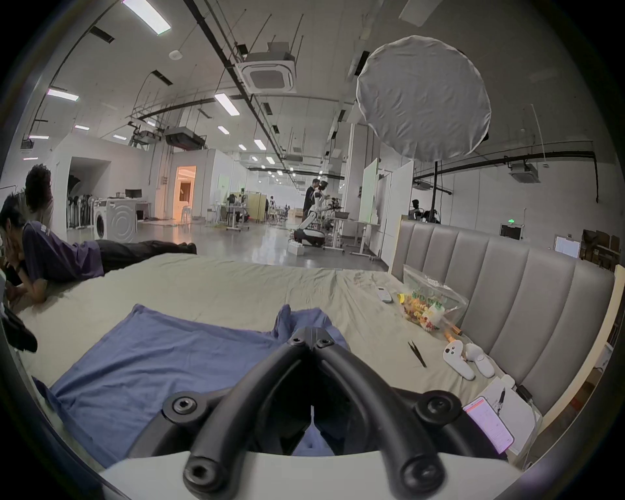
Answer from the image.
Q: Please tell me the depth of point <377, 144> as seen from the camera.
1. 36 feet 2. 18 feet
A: 2. 18 feet
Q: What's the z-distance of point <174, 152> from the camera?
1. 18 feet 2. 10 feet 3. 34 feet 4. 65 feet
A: 1. 18 feet
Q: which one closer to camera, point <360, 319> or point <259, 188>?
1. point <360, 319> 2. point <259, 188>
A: 1. point <360, 319>
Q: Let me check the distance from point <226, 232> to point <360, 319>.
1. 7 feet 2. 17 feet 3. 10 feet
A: 2. 17 feet
